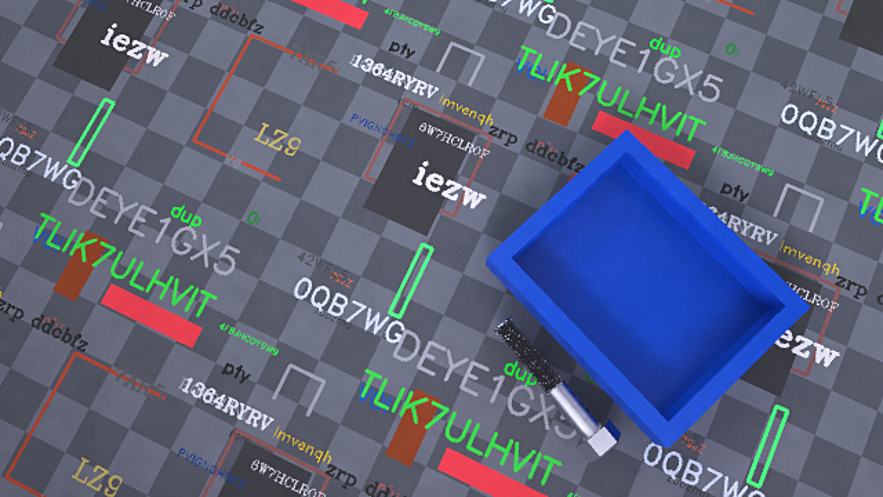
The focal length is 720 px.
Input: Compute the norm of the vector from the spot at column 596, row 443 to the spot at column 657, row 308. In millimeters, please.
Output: 65
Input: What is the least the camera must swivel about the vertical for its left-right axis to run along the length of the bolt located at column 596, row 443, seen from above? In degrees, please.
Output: 51
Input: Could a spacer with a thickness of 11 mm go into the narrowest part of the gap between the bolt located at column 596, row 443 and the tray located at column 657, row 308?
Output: no
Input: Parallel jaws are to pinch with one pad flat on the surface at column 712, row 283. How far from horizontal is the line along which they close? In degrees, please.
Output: 90
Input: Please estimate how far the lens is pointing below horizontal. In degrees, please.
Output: 79
